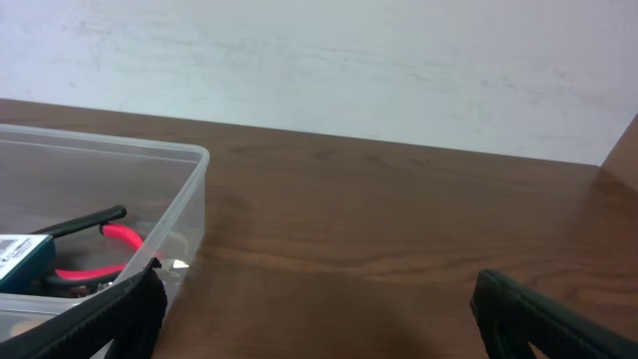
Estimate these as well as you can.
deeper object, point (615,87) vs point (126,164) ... Point (615,87).
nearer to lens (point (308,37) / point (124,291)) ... Point (124,291).
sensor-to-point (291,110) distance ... 23.7 in.
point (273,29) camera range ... 20.7 in.
